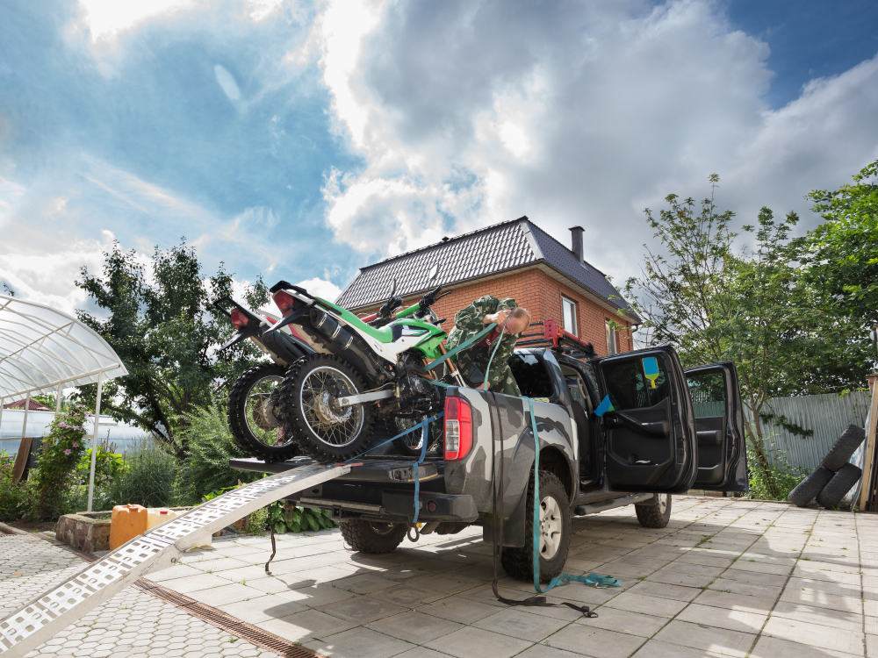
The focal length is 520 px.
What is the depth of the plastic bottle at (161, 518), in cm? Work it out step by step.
Endpoints: (147, 527), (176, 513)
Physical span ≈ 33.3 cm
Span in pixels = √((176 - 147)² + (527 - 513)²) = 32 px
Distance = focal length · physical span / span in pixels = 520 · 33.3 / 32 = 541.1 cm
